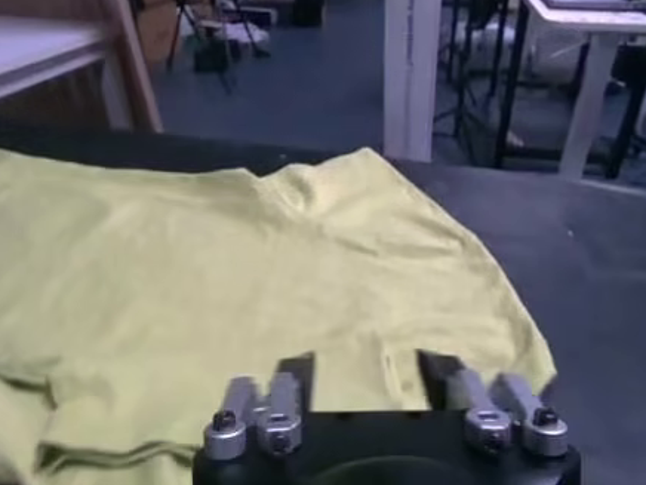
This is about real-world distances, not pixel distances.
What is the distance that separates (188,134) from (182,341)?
2.611 metres

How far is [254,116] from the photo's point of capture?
9.624 ft

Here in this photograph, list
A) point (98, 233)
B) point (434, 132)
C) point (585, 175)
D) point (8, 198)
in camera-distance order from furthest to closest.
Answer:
point (434, 132)
point (585, 175)
point (8, 198)
point (98, 233)

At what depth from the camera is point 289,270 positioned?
36.1 centimetres

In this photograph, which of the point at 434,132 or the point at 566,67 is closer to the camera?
the point at 434,132

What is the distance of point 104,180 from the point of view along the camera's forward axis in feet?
1.601

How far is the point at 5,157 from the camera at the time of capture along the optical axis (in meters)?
0.533

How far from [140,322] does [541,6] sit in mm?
1265

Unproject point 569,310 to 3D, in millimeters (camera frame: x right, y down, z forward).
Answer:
(165, 46, 318)

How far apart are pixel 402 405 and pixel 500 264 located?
14.7cm

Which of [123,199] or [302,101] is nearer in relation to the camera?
[123,199]

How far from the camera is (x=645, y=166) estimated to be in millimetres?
2212

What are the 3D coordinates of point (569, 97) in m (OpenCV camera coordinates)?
(1.531, -0.900, 2.960)

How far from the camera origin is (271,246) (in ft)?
1.270

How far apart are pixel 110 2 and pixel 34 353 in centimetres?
104.2

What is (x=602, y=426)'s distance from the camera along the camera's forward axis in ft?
0.811

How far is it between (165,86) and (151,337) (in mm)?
3452

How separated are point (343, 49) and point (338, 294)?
4141 millimetres

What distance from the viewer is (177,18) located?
3954 mm

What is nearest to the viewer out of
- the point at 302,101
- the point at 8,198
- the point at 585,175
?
the point at 8,198

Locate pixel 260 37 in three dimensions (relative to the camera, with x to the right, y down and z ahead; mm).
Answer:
(-558, -1820, 4396)

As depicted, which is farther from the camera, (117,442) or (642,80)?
(642,80)

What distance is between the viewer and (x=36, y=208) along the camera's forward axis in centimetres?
45.0
